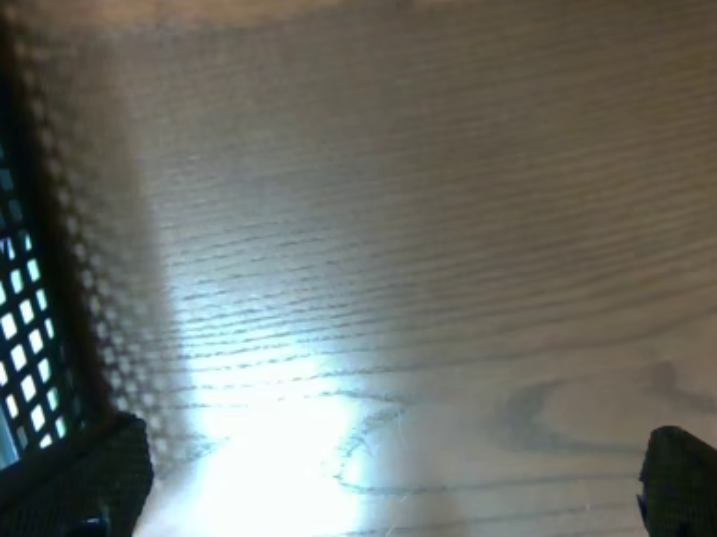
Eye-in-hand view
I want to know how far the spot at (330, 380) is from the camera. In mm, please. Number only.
287
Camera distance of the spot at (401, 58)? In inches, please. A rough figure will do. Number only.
10
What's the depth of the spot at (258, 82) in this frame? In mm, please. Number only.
249
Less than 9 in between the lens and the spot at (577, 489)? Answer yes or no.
No
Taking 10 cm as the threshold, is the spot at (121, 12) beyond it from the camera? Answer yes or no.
Yes
